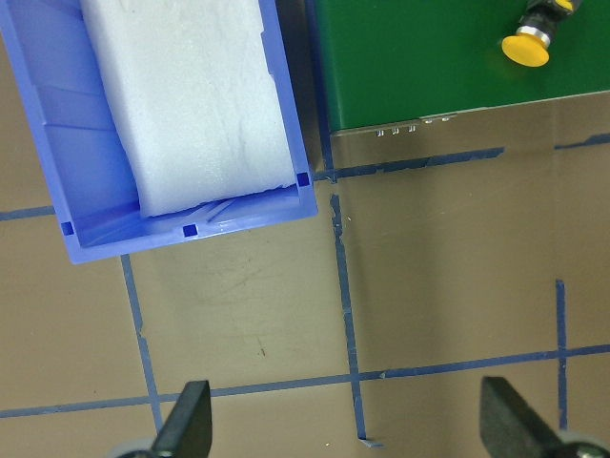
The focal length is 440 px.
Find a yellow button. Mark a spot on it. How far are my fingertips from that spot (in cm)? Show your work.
Where the fingertips would meet: pixel (341, 389), depth ≈ 16.0 cm
Yellow button: pixel (526, 50), depth ≈ 35.6 cm
Ahead = object depth - fingertip depth = 35.6 - 16.0 = 19.6 cm
Right of the fingertips ≈ 16.4 cm
Down from the fingertips ≈ -20.3 cm
Straight-line distance = √(ahead² + right² + down²) = √(19.6² + 16.4² + (-20.3)²) = 32.6 cm
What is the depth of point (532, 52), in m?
0.356
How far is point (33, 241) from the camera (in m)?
0.496
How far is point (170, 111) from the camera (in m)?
0.433
